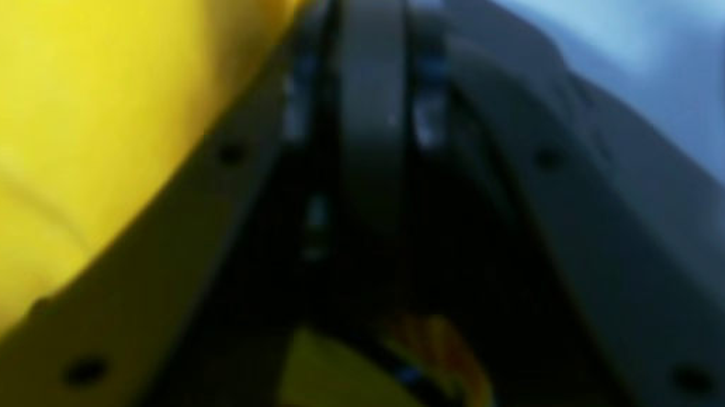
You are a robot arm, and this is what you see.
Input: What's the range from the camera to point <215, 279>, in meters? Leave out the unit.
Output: 0.069
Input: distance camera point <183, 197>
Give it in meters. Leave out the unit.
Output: 0.079
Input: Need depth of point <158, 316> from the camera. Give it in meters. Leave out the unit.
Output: 0.065
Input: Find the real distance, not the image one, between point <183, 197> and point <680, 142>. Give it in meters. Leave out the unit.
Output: 0.079
